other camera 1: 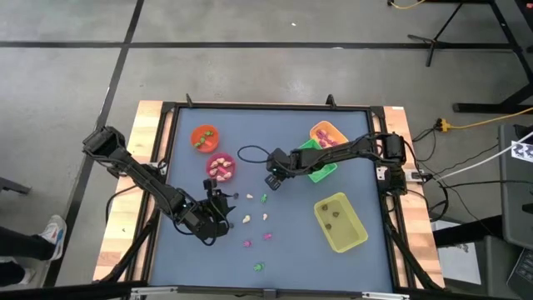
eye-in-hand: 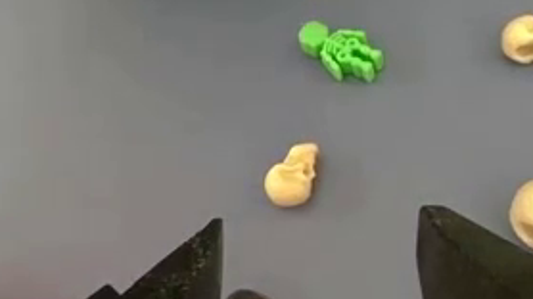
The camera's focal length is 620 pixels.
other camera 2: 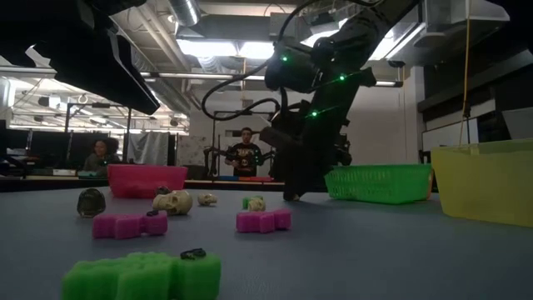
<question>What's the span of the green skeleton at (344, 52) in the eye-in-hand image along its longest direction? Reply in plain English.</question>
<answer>around 1.3 inches</answer>
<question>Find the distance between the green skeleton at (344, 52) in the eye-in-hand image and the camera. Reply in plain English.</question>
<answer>Somewhere near 9.2 inches.</answer>
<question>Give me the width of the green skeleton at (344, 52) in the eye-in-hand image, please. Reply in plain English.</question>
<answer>0.8 inches</answer>
